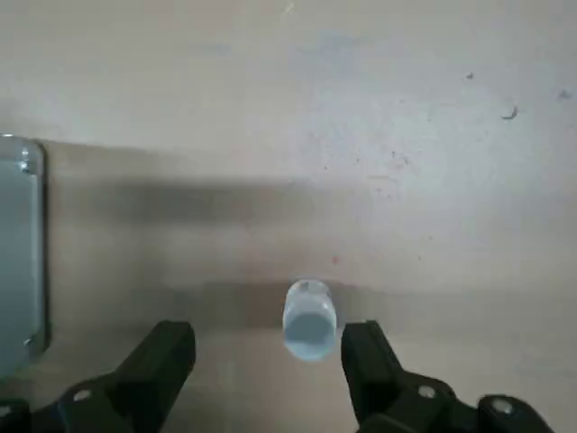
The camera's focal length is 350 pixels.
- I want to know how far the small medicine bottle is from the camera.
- 18.7 cm
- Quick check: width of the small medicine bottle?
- 2.9 cm
